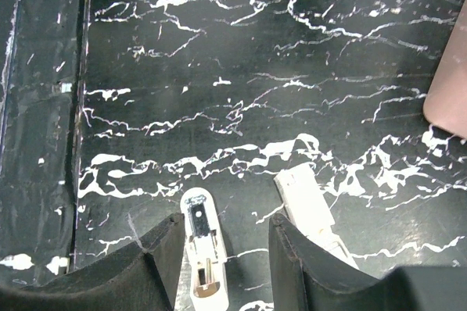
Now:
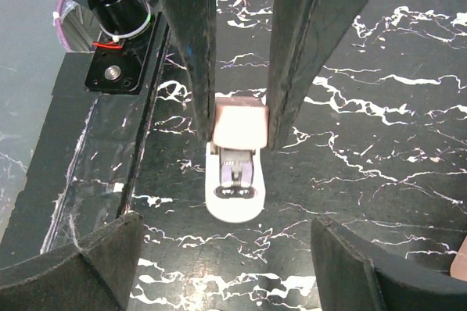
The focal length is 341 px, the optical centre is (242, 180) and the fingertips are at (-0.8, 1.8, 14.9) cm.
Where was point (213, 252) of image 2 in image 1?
[184, 134]
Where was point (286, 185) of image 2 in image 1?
[250, 56]
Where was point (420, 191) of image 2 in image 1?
[385, 44]
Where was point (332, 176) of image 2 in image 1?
[296, 40]
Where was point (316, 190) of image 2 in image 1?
[282, 56]
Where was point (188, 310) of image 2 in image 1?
[168, 196]
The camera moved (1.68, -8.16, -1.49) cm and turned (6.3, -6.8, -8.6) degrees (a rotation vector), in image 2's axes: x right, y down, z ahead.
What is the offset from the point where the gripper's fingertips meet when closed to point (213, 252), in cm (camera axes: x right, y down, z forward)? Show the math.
Match in image 1: (184, 134)
Lens distortion: small
Without the rotation = (184, 134) rotated by (-6.3, 6.8, 8.6) degrees = (230, 167)
Parallax in y = 167 - 252 = -85 px
Pixels from centre = 167 - 180 = -13 px
Depth = (focal length * move down - pixels from centre * move ahead) / parallax = (341 * (-8.16) - (-13) * (-1.49)) / (-85) = (-2782.56 - 19.37) / (-85) = -2801.93 / (-85) = 33.0 cm
Right of the camera = (x - centre x) * depth / focal length = (213 - 242) * 33.0 / 341 = -2.8 cm
Down from the camera = (y - centre y) * depth / focal length = (252 - 180) * 33.0 / 341 = 7.0 cm
From the fingertips = (right, down, depth) - fingertips = (-2.8, 7.0, 33.0) - (-0.8, 1.8, 14.9) = (-2.0, 5.2, 18.1) cm
Is that point where the fingertips would close? no
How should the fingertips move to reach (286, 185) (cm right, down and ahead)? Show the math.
Match in image 1: (250, 56)
Lens distortion: small
Without the rotation = (250, 56) rotated by (-6.3, 6.8, 8.6) degrees = (305, 101)
Parallax in y = 101 - 185 = -84 px
Pixels from centre = 101 - 180 = -79 px
Depth = (focal length * move down - pixels from centre * move ahead) / parallax = (341 * (-8.16) - (-79) * (-1.49)) / (-84) = (-2782.56 - 117.71) / (-84) = -2900.27 / (-84) = 34.5 cm
Right of the camera = (x - centre x) * depth / focal length = (286 - 242) * 34.5 / 341 = 4.5 cm
Down from the camera = (y - centre y) * depth / focal length = (185 - 180) * 34.5 / 341 = 0.5 cm
From the fingertips = (right, down, depth) - fingertips = (4.5, 0.5, 34.5) - (-0.8, 1.8, 14.9) = (5.3, -1.3, 19.6) cm
Is that point where the fingertips would close? no
